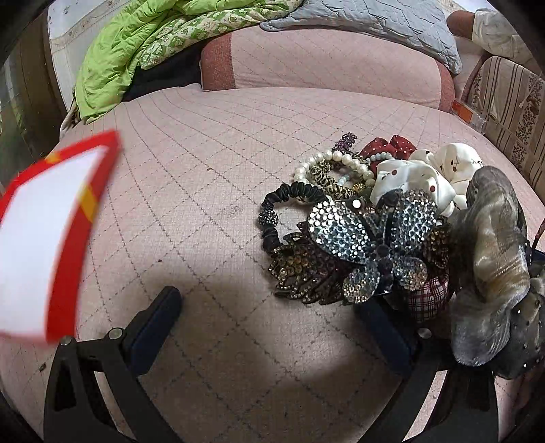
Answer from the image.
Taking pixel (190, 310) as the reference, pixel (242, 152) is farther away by 0.100 m.
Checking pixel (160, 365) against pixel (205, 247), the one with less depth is pixel (160, 365).
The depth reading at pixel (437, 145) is 0.230 m.
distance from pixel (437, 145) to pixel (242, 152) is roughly 0.293 m
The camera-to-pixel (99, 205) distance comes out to 0.158 m.
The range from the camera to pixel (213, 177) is 0.176 m.
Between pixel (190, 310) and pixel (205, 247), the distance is 0.042 m.
